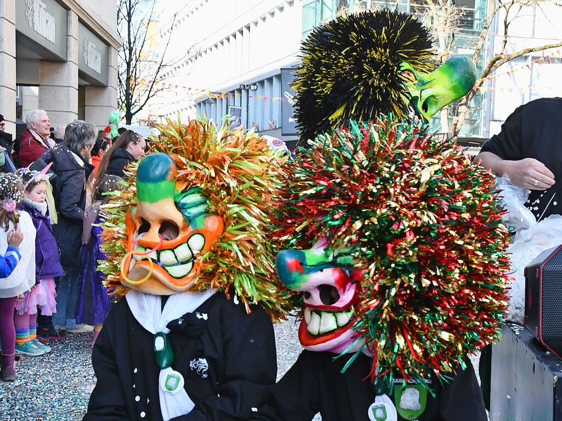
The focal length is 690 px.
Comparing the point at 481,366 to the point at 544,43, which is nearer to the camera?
the point at 481,366

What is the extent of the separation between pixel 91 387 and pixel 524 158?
307 centimetres

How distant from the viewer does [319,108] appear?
105 inches

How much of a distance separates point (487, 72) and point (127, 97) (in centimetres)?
844

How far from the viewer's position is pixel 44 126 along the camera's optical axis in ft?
22.0

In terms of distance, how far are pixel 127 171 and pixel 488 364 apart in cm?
158

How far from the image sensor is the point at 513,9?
2350 centimetres

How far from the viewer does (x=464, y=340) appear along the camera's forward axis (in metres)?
1.67

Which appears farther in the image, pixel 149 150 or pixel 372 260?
pixel 149 150

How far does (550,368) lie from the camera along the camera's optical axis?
5.71ft

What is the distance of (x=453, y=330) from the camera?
1.65m

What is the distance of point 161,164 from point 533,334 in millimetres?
1182

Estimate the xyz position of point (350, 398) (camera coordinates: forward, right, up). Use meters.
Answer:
(1.90, 0.19, -0.51)

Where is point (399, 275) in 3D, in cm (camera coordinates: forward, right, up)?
(162, 28, -15)

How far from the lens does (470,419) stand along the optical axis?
5.93 ft

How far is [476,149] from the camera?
21.7 meters

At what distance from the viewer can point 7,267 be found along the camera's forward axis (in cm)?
404

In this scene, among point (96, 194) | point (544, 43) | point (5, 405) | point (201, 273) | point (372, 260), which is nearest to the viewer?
point (372, 260)

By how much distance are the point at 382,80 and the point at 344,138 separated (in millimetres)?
767

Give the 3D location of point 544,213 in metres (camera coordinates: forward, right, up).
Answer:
(2.48, 0.94, -0.01)

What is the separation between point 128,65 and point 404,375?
1705 centimetres

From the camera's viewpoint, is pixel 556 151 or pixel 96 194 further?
pixel 96 194

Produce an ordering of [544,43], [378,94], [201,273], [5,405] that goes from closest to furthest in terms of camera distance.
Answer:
[201,273]
[378,94]
[5,405]
[544,43]
